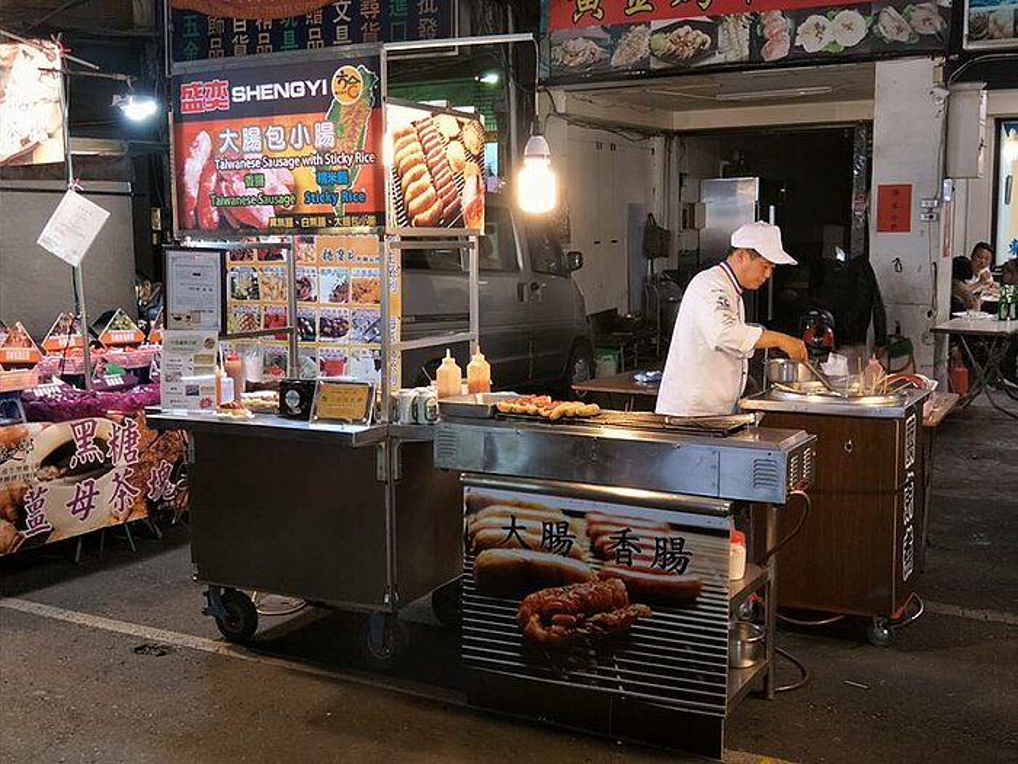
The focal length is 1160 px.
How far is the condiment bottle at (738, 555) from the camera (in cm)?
438.3
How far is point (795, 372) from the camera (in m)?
5.652
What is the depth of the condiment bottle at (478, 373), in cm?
511.3
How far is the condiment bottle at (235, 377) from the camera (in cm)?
534.8
